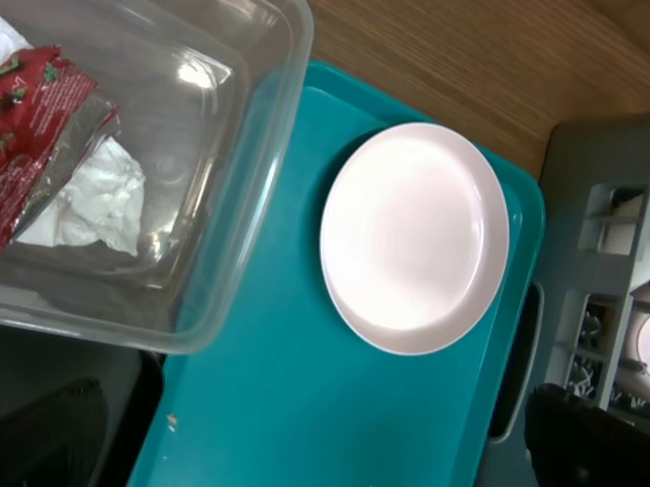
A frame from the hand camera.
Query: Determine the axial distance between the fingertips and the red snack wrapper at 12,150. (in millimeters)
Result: 129 millimeters.
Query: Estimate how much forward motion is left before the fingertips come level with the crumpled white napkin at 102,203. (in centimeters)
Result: 16.2 centimeters.
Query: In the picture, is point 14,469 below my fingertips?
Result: Yes.
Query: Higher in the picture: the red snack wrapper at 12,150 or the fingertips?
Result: The red snack wrapper at 12,150.
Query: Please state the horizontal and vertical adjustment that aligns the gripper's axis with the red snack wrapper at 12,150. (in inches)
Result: Left 5.6 inches, up 0.9 inches.
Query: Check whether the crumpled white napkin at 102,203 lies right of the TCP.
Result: No.
